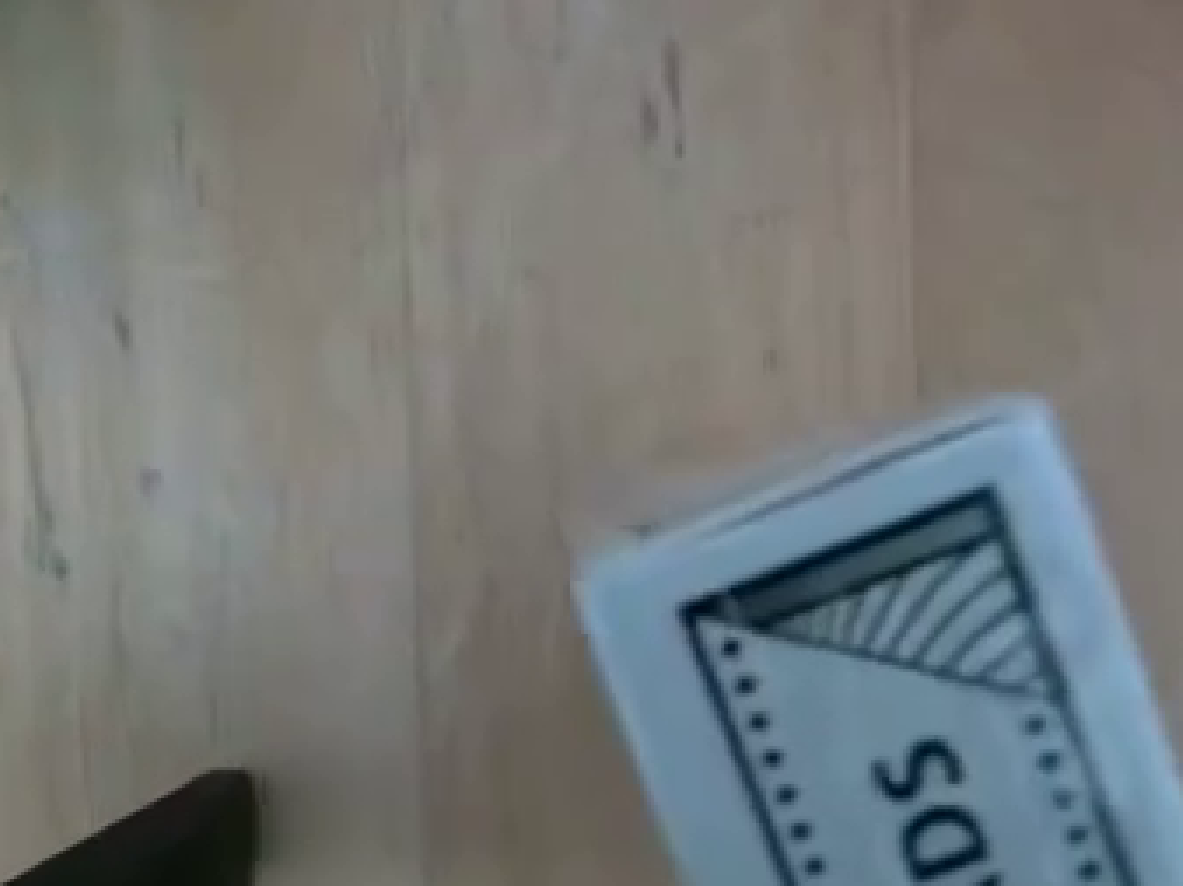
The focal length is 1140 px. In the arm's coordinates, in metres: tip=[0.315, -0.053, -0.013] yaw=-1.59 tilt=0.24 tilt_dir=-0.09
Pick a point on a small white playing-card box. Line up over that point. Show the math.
Small white playing-card box: at (946, 838)
Spot straight below the gripper: (600, 804)
Gap right in the picture ≈ 0.011 m
Gap up in the picture ≈ 0.013 m (measured in the arm's xy plane; from this camera angle, the point appears below the landing spot)
Picture right, in the arm's axes = (cos(yaw), sin(yaw)) = (cos(-1.59), sin(-1.59)) = (-0.019, -1.000)
Picture up, in the arm's axes = (-sin(yaw), cos(yaw)) = (1.000, -0.019)
Move = gap right × picture right + gap up × picture up = 0.011 × (-0.019, -1.000) + 0.013 × (1.000, -0.019) = (0.013, -0.011) m
Goal = tip + move = (0.315, -0.053) + (0.013, -0.011) = (0.328, -0.064) m
Length of the move = √(0.013² + (-0.011)²) = 0.017 m
Lined up to begin with (within 0.02 m)? 0.017 < 0.02, so yes
